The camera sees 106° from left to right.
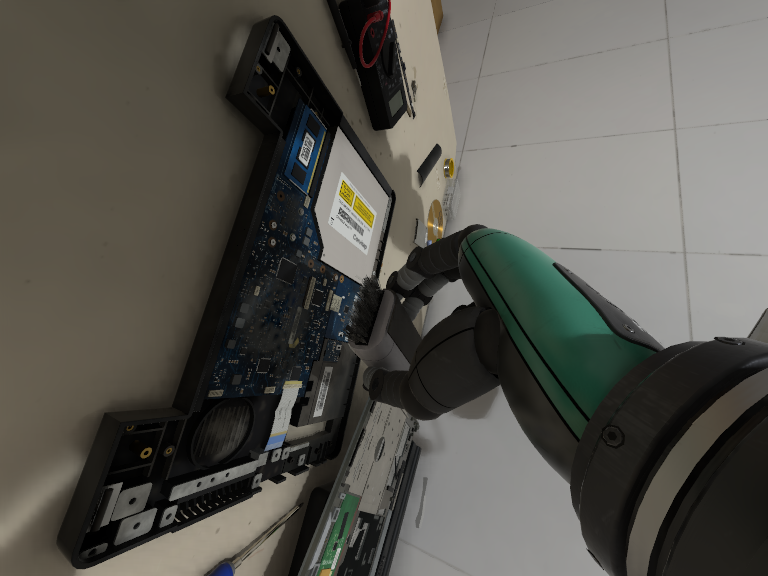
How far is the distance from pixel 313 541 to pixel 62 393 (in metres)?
0.241

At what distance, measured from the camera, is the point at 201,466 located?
8.02 inches

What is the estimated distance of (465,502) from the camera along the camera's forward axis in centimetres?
50.5

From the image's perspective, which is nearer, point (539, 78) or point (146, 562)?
point (146, 562)

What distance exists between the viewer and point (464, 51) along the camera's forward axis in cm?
99.5

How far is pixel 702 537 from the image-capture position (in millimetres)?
41

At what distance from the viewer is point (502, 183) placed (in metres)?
0.732

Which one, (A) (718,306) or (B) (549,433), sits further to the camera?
(A) (718,306)

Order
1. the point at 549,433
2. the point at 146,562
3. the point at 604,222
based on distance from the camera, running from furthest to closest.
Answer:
the point at 604,222 > the point at 146,562 > the point at 549,433

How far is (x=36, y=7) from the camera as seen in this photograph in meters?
0.125

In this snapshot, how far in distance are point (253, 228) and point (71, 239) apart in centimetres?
9.3

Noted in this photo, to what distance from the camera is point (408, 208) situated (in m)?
0.514

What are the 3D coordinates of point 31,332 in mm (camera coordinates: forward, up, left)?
(133, -20, 161)

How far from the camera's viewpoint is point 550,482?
475 millimetres

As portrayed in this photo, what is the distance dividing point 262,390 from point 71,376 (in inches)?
4.55

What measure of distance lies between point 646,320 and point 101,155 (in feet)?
2.353

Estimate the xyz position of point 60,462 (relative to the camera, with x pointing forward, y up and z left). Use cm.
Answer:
(14.6, -8.7, 16.2)

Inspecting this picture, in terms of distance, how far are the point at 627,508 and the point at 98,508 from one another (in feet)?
0.722

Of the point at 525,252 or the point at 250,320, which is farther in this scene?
the point at 250,320

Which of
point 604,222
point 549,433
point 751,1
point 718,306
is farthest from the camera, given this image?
point 751,1

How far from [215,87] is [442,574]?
2.299ft

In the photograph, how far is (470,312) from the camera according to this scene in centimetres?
10.0

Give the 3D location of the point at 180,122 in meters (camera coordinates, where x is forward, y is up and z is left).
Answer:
(0.178, 0.101, 0.125)
